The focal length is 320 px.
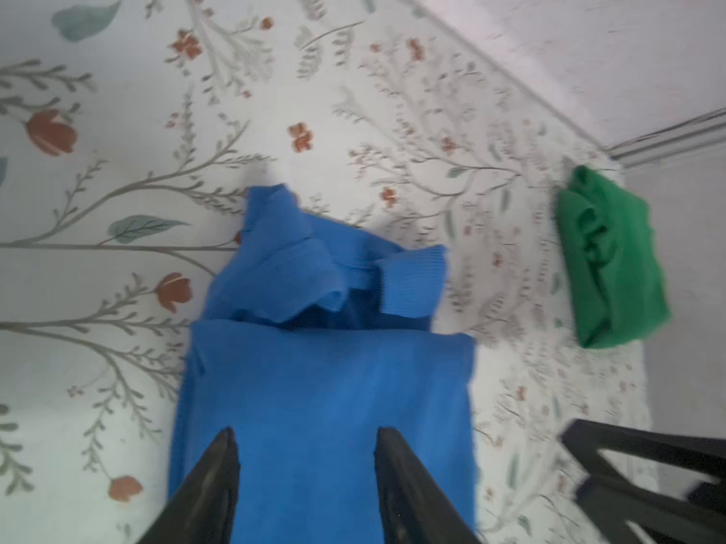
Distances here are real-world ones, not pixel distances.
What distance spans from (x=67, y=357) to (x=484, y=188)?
31.1cm

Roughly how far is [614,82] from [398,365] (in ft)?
1.678

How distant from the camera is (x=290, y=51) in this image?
184 millimetres

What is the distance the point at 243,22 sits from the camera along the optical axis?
167mm

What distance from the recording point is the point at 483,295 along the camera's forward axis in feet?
0.942

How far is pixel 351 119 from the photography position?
0.690ft

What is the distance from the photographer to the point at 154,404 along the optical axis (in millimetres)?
125

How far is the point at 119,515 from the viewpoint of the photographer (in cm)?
11.5

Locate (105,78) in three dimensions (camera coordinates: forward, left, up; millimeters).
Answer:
(122, 111, 78)

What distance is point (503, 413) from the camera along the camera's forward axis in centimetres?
29.0

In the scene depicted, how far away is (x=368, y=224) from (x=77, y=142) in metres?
0.154

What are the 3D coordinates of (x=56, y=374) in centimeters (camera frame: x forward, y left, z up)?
(10.5, 11.4, -3.6)

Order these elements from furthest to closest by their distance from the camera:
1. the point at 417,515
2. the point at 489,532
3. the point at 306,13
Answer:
the point at 489,532, the point at 306,13, the point at 417,515

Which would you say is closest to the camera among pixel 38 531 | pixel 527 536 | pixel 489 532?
pixel 38 531

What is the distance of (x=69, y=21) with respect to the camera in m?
0.115

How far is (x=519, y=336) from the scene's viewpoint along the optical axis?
0.317m

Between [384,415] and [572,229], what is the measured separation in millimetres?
331

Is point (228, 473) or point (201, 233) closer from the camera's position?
point (228, 473)

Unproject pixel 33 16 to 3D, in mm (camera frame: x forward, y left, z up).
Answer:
(107, 131, 96)

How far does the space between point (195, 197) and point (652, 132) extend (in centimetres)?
72.9

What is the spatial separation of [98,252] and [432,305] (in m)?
0.176

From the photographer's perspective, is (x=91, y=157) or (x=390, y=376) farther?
(x=390, y=376)

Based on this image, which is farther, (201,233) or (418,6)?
(418,6)
